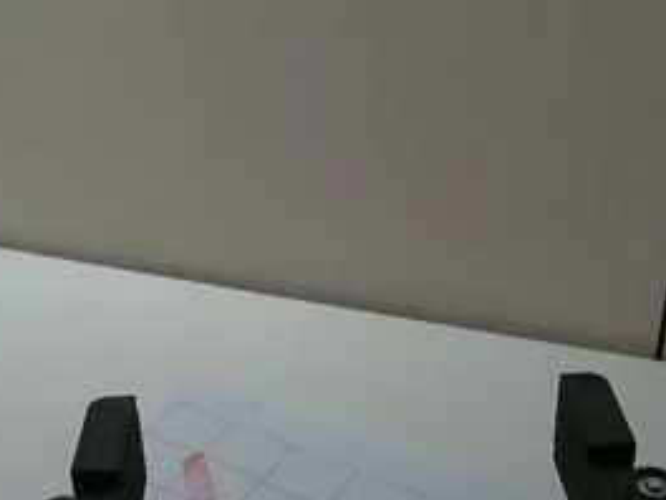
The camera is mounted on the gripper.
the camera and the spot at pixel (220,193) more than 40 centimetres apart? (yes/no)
yes
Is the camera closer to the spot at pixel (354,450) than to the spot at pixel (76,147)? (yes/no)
yes
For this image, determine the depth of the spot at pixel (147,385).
59.3 centimetres
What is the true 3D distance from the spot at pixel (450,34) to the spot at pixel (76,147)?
27.8 centimetres
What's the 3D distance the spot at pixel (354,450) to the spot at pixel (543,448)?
10.4 centimetres
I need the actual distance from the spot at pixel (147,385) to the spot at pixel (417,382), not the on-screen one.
16.0 centimetres
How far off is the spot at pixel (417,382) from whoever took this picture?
60.5 centimetres
